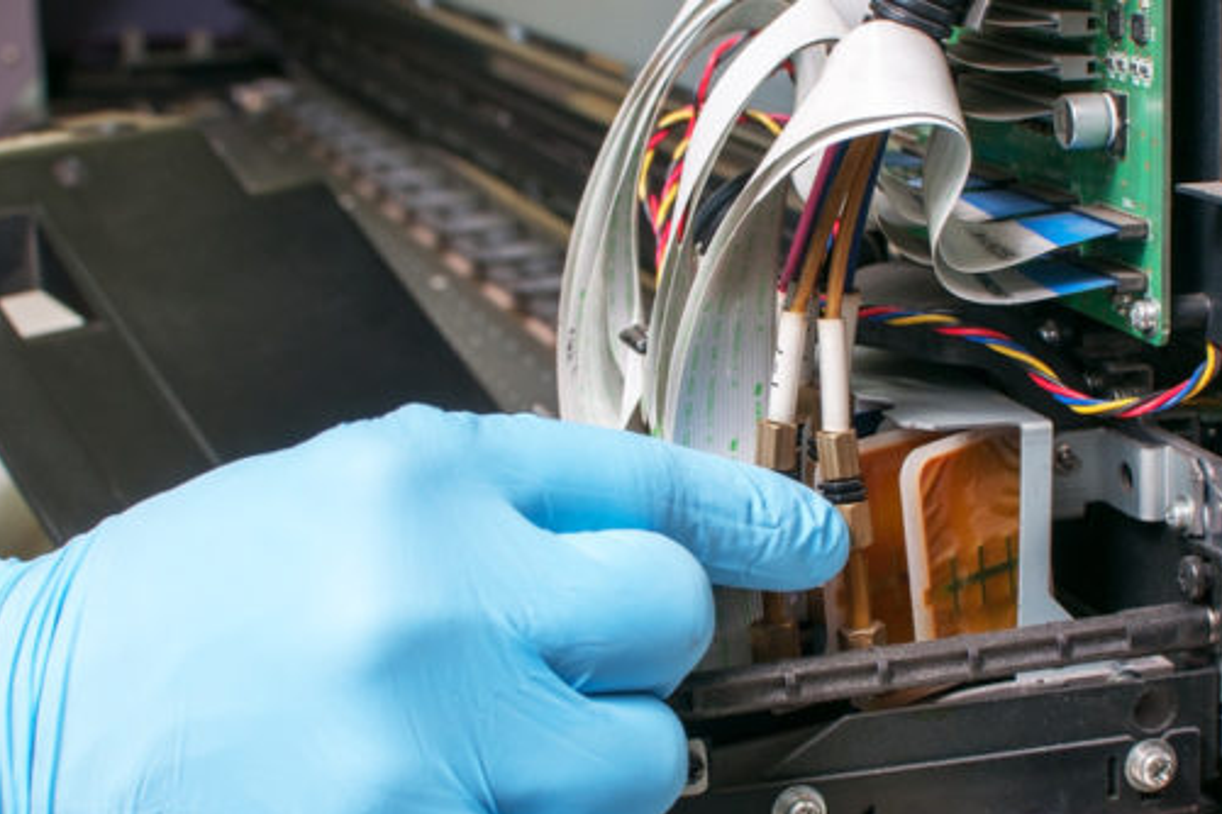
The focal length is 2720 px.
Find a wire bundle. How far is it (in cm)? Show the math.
Position in the image: (1050, 374)
Opposite edges: (859, 315), (1191, 398)
Size in pixels = sqrt((1191 - 859)^2 + (398 - 315)^2) = 342 px
Physical size ≈ 7.0 cm
Depth = focal length * physical size / size in pixels = 2720 * 7.0 / 342 = 55.7 cm
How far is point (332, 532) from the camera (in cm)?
51.3
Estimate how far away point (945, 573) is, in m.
0.565
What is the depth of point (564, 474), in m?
0.537
